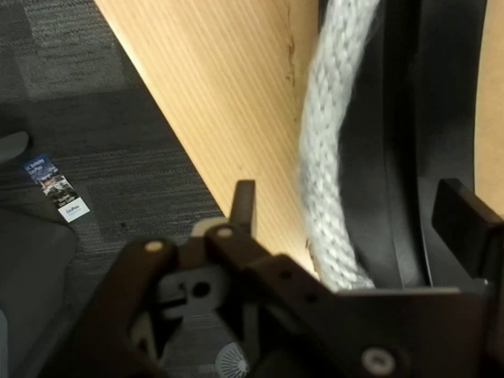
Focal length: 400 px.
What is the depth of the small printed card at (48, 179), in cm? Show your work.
Physical size ≈ 21.8 cm
Edges: (32, 159), (79, 216)
Size in the image = √((79 − 32)² + (216 − 159)²) = 74 px
Distance = focal length × physical size / size in the image = 400 × 21.8 / 74 = 117.8 cm
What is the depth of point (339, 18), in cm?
13.7
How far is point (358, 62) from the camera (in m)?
0.149
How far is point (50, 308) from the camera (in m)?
1.255
